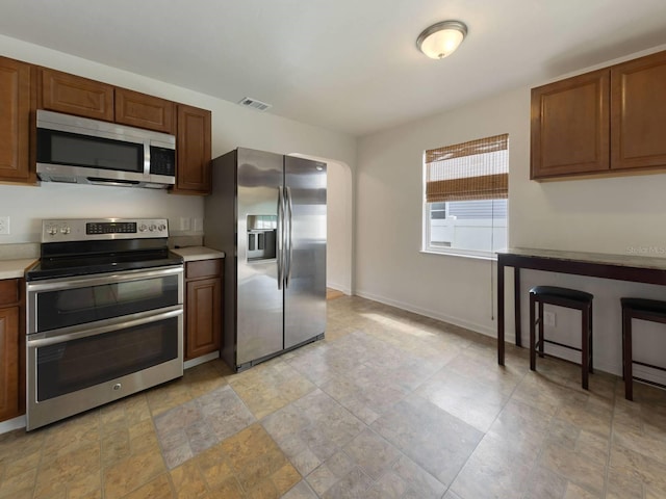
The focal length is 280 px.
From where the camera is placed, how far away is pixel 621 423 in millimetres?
1739

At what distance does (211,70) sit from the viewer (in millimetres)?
2408

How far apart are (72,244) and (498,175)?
12.7 ft

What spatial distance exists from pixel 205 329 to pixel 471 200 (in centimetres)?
304

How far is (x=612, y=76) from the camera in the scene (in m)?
2.01

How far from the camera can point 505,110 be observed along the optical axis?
112 inches

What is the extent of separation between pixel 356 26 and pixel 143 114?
1770 mm

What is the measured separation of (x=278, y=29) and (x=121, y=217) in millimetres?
1953

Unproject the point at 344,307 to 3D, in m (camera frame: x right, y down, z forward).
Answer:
(0.17, 0.83, 4.04)

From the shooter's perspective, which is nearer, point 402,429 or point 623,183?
point 402,429

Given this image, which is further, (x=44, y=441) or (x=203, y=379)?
(x=203, y=379)

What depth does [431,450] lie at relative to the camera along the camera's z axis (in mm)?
1550

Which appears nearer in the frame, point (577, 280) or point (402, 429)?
point (402, 429)

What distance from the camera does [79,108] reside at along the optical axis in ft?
6.59

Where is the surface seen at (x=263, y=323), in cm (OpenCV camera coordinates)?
(-60, 65, 246)

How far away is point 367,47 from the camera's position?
6.89ft

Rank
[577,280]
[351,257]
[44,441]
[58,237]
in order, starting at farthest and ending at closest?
[351,257], [577,280], [58,237], [44,441]

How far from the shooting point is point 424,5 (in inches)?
66.9

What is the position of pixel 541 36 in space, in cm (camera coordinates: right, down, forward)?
(146, -149, 197)

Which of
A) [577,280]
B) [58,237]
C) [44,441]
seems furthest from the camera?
[577,280]

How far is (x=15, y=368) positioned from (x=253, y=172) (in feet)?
6.24

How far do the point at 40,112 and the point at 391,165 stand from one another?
345 centimetres

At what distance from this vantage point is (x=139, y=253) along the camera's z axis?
2.37 m
